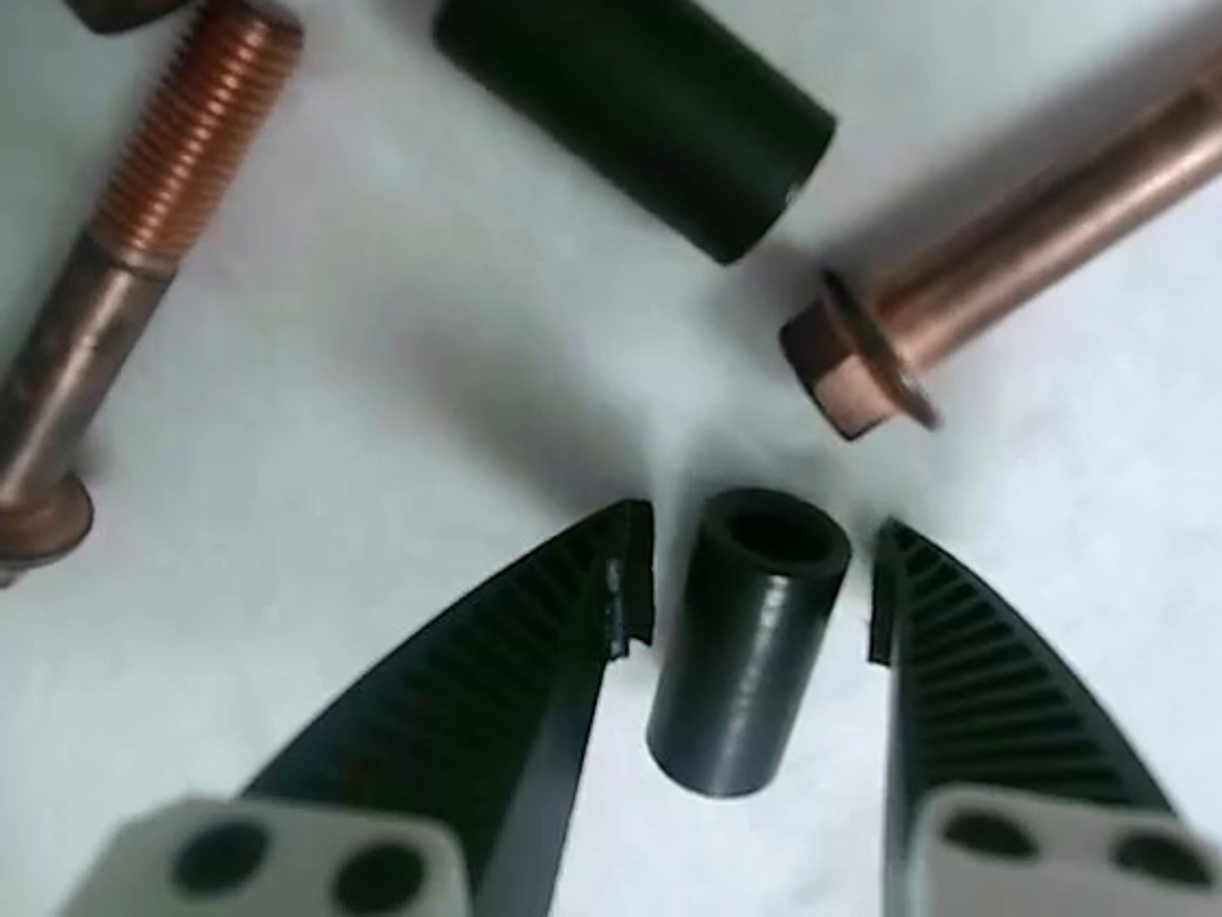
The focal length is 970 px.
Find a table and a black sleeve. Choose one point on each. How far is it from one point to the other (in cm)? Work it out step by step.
Table: at (1212, 595), depth ~ 12.5 cm
Black sleeve: at (747, 645), depth ~ 11.8 cm
Offset in the image plane ~ 6.0 cm
Depth offset = 12.5 - 11.8 = 0.7 cm
Total distance = sqrt(offset in the image plane**2 + depth offset**2) = sqrt(6.0**2 + 0.7**2) = 6.0 cm
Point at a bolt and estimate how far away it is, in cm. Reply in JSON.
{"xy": [1039, 236], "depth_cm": 10.0}
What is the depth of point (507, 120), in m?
0.105
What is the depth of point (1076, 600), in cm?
12.7
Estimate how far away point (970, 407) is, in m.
0.116
